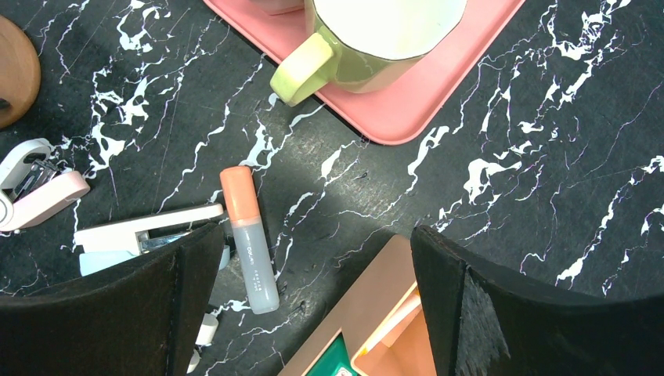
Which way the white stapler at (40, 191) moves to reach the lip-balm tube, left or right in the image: right.
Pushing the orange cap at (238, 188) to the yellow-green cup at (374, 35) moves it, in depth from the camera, closer
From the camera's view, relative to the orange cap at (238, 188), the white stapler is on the left.
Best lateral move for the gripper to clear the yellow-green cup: left.
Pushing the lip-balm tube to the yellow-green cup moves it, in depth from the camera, closer
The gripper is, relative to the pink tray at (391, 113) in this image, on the left.
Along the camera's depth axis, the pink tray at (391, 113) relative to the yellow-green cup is farther.
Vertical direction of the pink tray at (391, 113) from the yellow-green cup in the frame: down
